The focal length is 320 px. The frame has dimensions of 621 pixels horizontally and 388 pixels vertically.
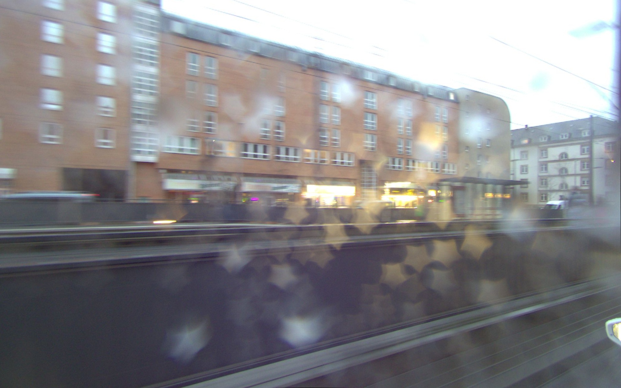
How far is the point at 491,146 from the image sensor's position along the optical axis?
5532 centimetres

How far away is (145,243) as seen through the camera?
9.88 metres

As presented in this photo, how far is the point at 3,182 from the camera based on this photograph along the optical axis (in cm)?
2537

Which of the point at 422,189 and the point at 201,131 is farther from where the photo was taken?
the point at 422,189

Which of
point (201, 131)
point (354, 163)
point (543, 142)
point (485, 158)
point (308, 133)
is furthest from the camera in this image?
point (543, 142)

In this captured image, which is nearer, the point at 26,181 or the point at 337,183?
the point at 26,181

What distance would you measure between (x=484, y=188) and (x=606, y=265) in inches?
801

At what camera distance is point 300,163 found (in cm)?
3822

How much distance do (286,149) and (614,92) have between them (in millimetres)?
36406

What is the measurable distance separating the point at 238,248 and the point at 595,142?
82744 millimetres

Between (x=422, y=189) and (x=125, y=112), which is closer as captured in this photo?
(x=125, y=112)

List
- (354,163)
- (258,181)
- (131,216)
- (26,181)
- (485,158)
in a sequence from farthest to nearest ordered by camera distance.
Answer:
(485,158), (354,163), (258,181), (26,181), (131,216)

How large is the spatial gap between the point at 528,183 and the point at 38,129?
87.3 m

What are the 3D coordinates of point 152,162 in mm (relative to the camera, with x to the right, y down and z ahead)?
(-15675, -3199, 31181)

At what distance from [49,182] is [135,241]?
2408 cm

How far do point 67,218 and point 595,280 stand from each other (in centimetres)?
1385

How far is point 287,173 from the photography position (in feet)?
126

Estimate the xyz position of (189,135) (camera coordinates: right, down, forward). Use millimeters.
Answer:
(-12534, -5966, 32344)

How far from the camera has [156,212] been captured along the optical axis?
1323 centimetres

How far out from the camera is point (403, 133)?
4626 cm

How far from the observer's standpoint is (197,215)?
1404 cm

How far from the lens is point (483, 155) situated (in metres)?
54.2

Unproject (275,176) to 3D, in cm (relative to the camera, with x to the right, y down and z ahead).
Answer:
(-432, -218, 3674)
